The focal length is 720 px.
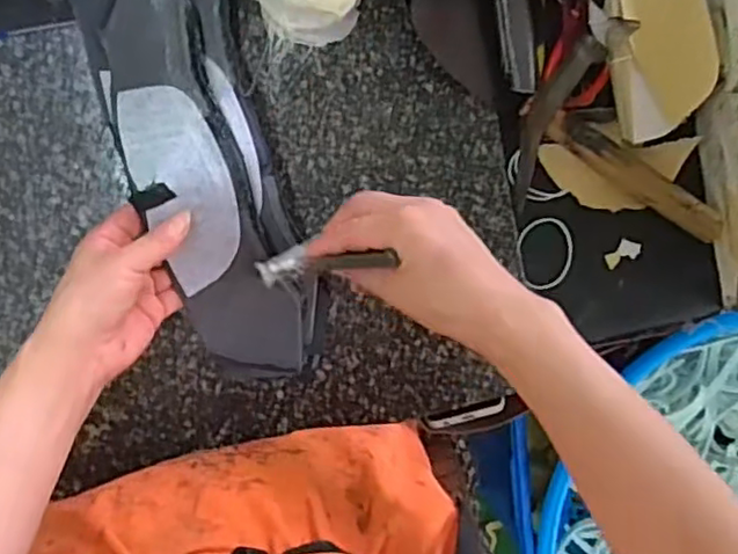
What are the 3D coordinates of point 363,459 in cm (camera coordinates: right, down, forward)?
(-0.5, 12.0, 49.4)

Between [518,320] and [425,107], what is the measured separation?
21.8 centimetres

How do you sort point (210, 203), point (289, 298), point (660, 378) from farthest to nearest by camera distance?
point (660, 378)
point (289, 298)
point (210, 203)

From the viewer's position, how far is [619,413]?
0.387 m

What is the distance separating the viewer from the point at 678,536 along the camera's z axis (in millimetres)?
365

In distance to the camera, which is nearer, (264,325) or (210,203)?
(210,203)

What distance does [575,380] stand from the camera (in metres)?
0.396

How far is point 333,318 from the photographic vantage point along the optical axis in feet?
1.835

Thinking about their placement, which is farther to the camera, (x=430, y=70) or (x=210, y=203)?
(x=430, y=70)

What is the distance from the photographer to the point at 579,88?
1.895 feet

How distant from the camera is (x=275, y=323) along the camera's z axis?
53.3 cm

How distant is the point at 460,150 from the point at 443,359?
165 mm

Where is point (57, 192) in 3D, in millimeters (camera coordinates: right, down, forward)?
(-229, -62, 510)

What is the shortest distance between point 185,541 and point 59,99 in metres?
0.314

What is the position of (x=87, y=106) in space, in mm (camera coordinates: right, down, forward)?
(-205, -125, 501)

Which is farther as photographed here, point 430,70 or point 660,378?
point 660,378

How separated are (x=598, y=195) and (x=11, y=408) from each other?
0.453m

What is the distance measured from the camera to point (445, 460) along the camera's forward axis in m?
0.875

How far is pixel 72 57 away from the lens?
0.496m

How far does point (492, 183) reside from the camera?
0.570m

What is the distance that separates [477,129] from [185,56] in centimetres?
23.0

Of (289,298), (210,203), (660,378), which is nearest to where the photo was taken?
(210,203)

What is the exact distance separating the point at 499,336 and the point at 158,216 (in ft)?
0.763
